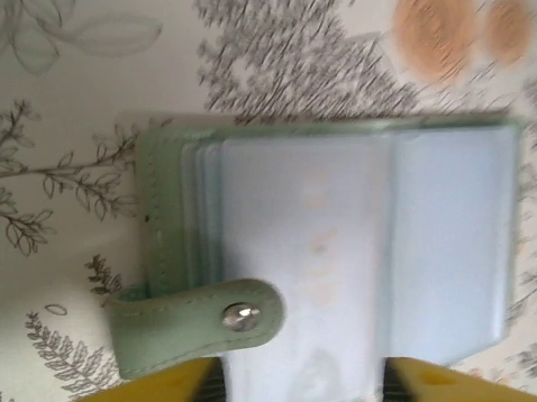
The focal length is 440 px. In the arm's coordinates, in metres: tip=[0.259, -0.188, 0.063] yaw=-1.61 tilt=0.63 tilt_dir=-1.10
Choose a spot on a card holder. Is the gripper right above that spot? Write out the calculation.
Card holder: pixel (378, 222)
Where the gripper would land: (246, 331)
Error right in the picture ≈ 0.054 m
Error up in the picture ≈ 0.023 m
Picture right, in the arm's axes = (cos(yaw), sin(yaw)) = (cos(-1.61), sin(-1.61)) = (-0.039, -0.999)
Picture up, in the arm's axes = (-sin(yaw), cos(yaw)) = (0.999, -0.039)
Move = error right × picture right + error up × picture up = 0.054 × (-0.039, -0.999) + 0.023 × (0.999, -0.039) = (0.021, -0.055) m
Goal = tip + move = (0.259, -0.188) + (0.021, -0.055) = (0.280, -0.243) m
Length of the move = √(0.021² + (-0.055)²) = 0.059 m
Lined up (within 0.02 m)? 0.059 ≥ 0.02, so no
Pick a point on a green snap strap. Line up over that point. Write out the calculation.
Green snap strap: pixel (158, 334)
Where the gripper would land: (246, 331)
Error right in the picture ≈ -0.023 m
Error up in the picture ≈ 0.004 m
Picture right, in the arm's axes = (cos(yaw), sin(yaw)) = (cos(-1.61), sin(-1.61)) = (-0.039, -0.999)
Picture up, in the arm's axes = (-sin(yaw), cos(yaw)) = (0.999, -0.039)
Move = error right × picture right + error up × picture up = -0.023 × (-0.039, -0.999) + 0.004 × (0.999, -0.039) = (0.005, 0.023) m
Goal = tip + move = (0.259, -0.188) + (0.005, 0.023) = (0.264, -0.165) m
Length of the move = √(0.005² + 0.023²) = 0.024 m
Lined up already (within 0.02 m)? 0.024 ≥ 0.02, so no
